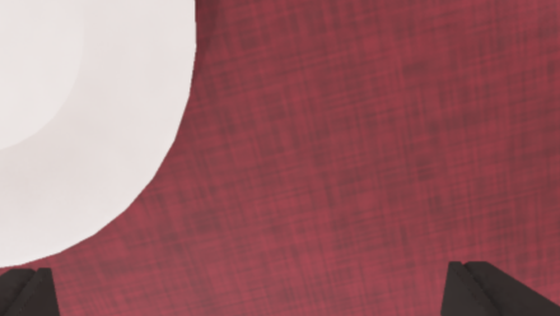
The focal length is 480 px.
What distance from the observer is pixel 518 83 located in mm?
178

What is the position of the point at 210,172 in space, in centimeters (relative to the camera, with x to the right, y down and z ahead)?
(-2.7, 0.6, 18.4)

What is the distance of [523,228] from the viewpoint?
200 mm

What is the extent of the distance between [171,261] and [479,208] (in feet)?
0.421

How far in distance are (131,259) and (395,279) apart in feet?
0.369

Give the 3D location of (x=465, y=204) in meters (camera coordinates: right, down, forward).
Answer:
(0.075, 0.019, 0.195)

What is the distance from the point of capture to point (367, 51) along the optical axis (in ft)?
0.561

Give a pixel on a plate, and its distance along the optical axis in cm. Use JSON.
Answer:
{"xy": [14, 94], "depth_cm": 16.6}

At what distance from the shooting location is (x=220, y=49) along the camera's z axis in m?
0.168

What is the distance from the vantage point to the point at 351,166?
18.6 centimetres

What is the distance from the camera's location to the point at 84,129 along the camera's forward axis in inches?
6.56

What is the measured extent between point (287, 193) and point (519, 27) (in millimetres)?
102

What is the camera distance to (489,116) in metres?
0.182

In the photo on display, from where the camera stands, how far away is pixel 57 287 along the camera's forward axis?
20.0cm
